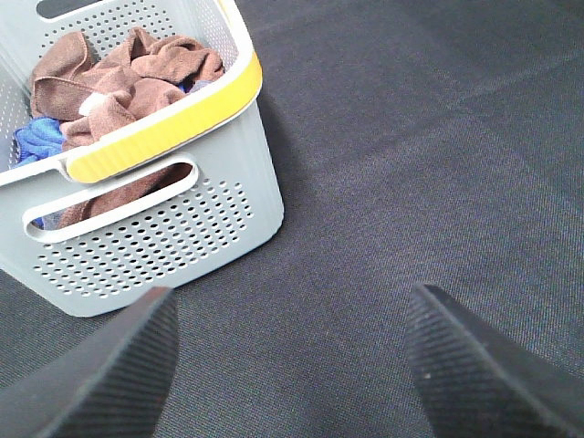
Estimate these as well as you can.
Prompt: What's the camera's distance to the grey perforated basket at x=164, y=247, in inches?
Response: Depth: 14.7 in.

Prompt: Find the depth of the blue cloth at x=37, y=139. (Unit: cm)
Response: I'd say 46.9 cm.

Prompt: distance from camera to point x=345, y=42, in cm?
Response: Roughly 63.0 cm from the viewpoint.

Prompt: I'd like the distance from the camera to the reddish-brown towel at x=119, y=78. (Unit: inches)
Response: The depth is 19.3 in.

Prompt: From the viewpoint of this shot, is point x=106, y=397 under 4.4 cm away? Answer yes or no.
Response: no

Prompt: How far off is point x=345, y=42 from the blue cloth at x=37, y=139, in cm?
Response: Around 40.5 cm, point to point.

